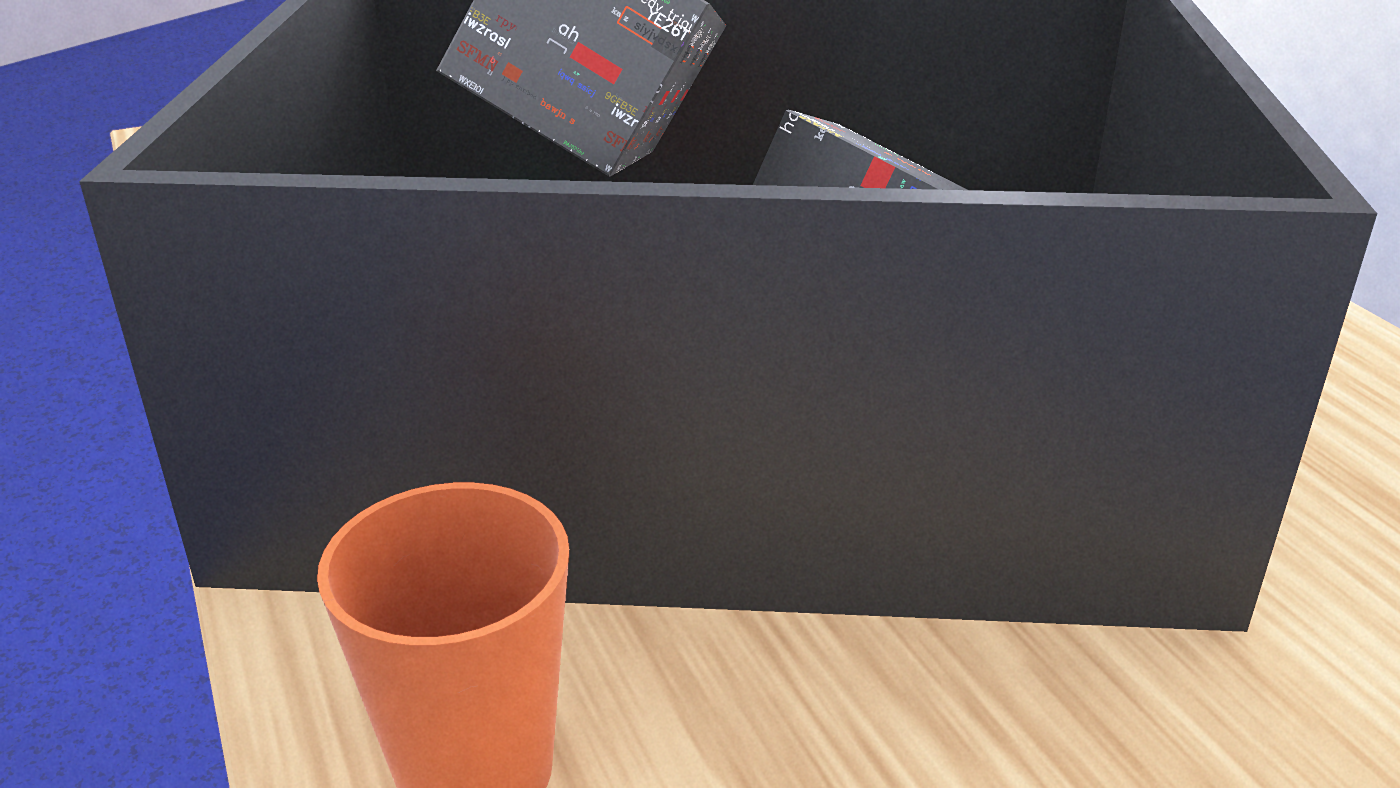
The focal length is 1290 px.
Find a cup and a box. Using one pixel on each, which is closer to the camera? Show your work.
Cup: at (446, 587), depth ≈ 41.9 cm
Box: at (585, 68), depth ≈ 48.0 cm
Depths: 41.9 < 48.0
Closer to the camera: cup
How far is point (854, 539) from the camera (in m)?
0.467
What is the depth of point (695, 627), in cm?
48.2
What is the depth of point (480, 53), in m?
0.481
